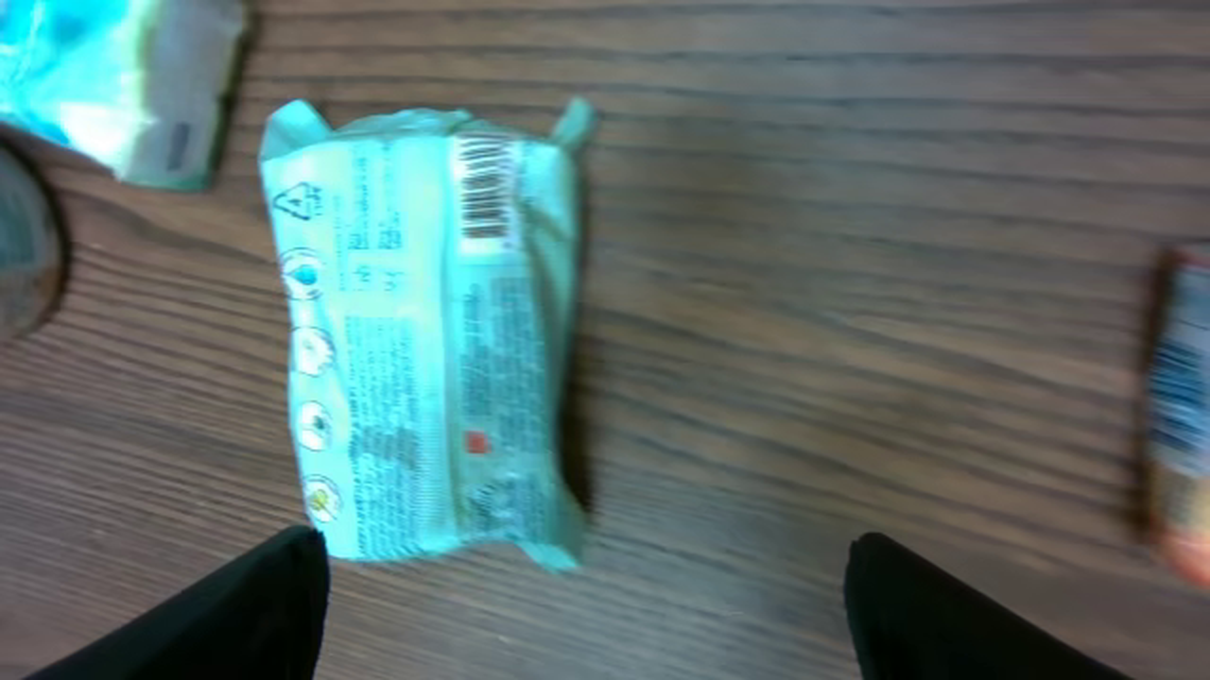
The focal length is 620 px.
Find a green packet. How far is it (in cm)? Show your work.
Pixel: (422, 197)
Opposite edges: (418, 555), (426, 109)
Size in the image = √((426 - 418)² + (555 - 109)²) = 446 px
Real size ≈ 10.8 cm
Depth = focal length × real size / size in the image = 620 × 10.8 / 446 = 15.0 cm
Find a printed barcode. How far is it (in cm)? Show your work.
Pixel: (484, 148)
Opposite edges: (484, 133), (484, 238)
Size in the image = 238 - 133 = 105 px
Real size ≈ 2.4 cm
Depth = focal length × real size / size in the image = 620 × 2.4 / 105 = 14.2 cm
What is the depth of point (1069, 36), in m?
0.130
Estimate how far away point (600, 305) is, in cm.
16.0
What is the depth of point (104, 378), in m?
0.191
